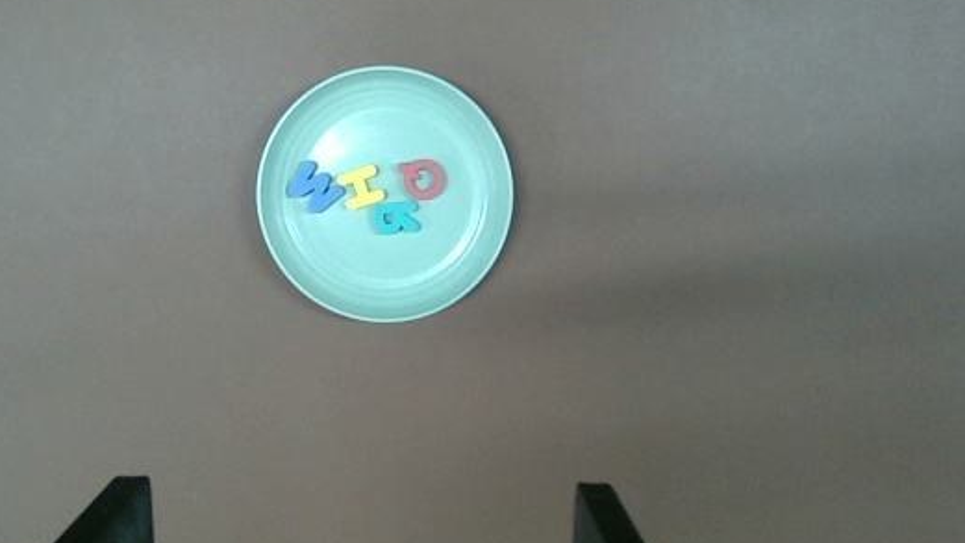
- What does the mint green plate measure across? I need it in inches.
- 7.9 inches
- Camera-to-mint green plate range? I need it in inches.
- 23.1 inches
